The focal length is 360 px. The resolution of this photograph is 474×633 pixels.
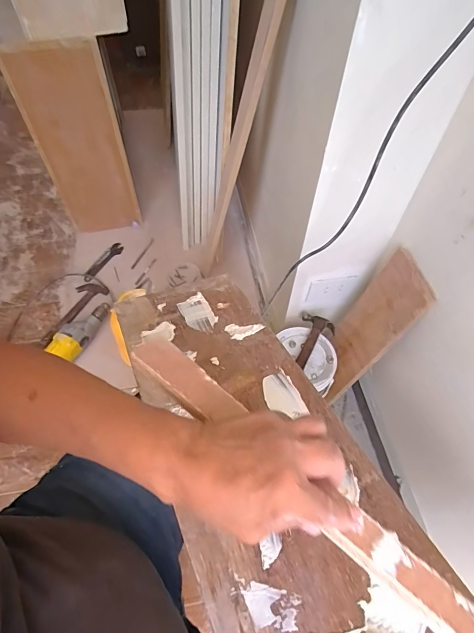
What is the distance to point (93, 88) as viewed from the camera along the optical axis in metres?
1.06

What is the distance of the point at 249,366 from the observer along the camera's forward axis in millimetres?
517

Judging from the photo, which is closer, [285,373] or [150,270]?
[285,373]

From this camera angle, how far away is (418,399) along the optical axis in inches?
30.10

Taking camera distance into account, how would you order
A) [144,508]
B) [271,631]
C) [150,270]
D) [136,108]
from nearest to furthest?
[271,631], [144,508], [150,270], [136,108]

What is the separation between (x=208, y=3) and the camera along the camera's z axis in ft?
2.72

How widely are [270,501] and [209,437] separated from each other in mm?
65

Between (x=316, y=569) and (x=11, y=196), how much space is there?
1.64m

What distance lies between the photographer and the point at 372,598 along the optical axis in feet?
1.03

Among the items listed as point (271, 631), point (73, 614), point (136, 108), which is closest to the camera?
point (73, 614)

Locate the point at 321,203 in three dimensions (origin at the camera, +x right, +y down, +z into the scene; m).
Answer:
(0.157, -0.209, 0.677)

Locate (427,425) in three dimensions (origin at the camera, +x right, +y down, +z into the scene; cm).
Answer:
(39.7, 22.7, 75.8)

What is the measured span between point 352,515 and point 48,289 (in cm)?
120.5

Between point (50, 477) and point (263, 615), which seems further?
point (50, 477)

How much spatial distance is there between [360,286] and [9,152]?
62.85 inches

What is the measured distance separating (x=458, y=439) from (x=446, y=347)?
0.18 metres

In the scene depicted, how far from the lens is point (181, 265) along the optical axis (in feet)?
4.28

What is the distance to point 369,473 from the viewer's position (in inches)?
15.76

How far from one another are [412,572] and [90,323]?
100.6 centimetres

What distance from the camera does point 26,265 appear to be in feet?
4.21

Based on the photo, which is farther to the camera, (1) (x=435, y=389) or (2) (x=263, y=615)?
(1) (x=435, y=389)

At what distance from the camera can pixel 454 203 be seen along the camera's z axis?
0.59m

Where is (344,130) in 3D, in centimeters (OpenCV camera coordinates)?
(17.0, -29.2, 57.2)
